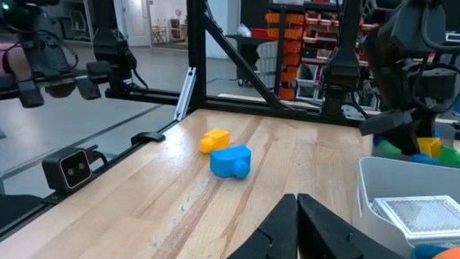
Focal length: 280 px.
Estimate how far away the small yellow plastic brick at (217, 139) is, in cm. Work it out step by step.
Actual size ≈ 5.9 cm
Endpoints: (199, 144), (229, 136)
Apparent size = √((229 − 199)² + (144 − 136)²) = 31 px
Distance from the camera = focal length × actual size ÷ apparent size = 280 × 5.9 ÷ 31 = 53.3 cm
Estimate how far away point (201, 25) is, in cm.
69.4
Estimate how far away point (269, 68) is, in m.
2.923
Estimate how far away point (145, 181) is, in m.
0.422
